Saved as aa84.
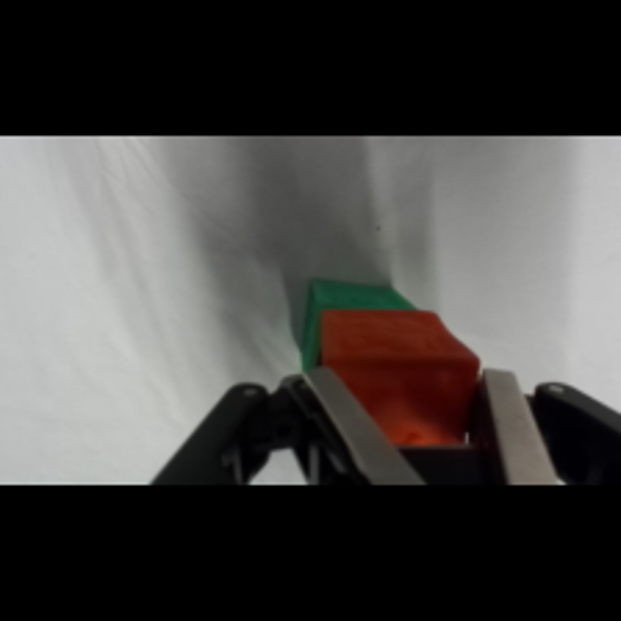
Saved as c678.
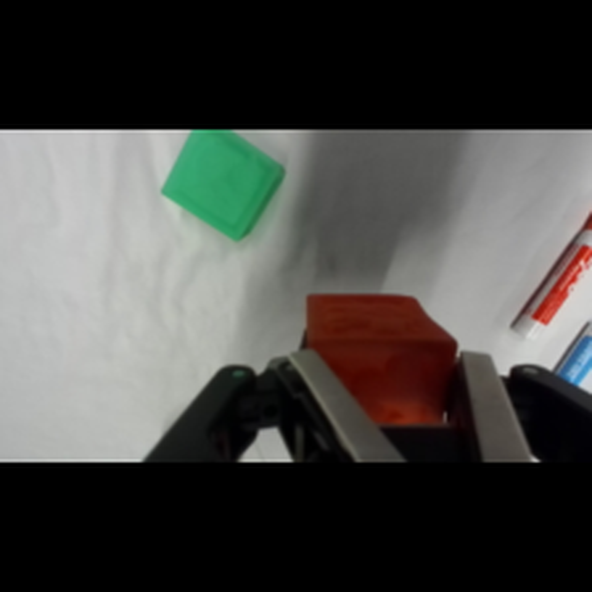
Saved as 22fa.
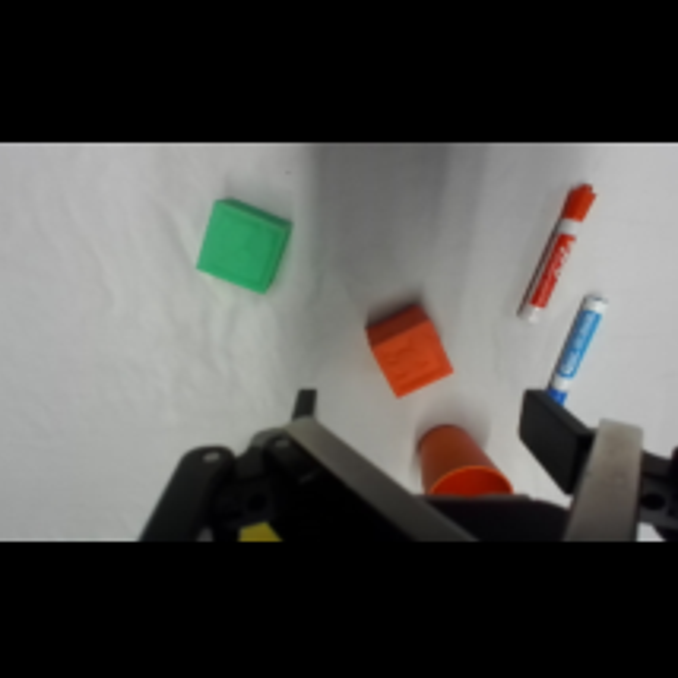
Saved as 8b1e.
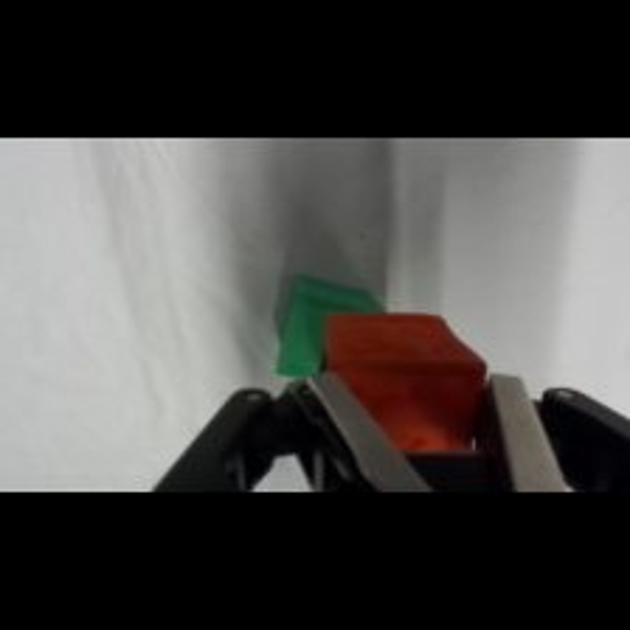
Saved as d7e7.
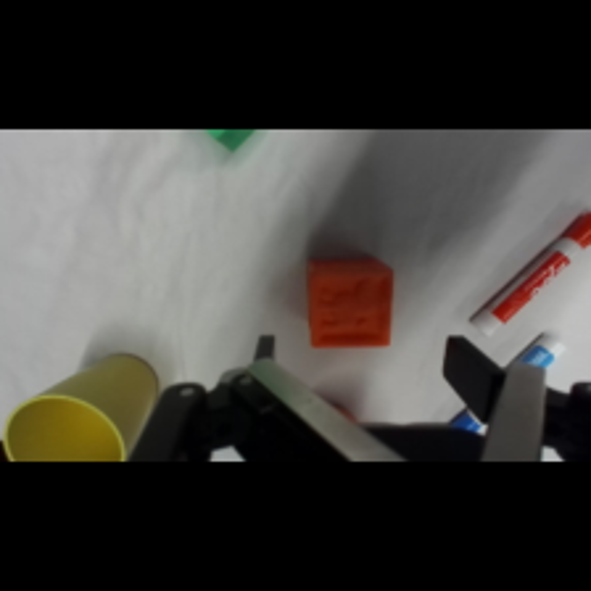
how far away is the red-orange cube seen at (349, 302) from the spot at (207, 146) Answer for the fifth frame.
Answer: About 6.2 in.
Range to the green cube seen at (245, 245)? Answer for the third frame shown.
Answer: Depth: 11.8 in.
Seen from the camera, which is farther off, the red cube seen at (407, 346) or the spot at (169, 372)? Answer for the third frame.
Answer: Looks like the spot at (169, 372).
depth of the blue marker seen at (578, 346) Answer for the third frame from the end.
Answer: It's roughly 14.8 in from the lens.
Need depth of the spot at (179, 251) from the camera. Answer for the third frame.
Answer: 13.7 in from the camera.
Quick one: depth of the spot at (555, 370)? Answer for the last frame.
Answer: About 11.4 in from the camera.
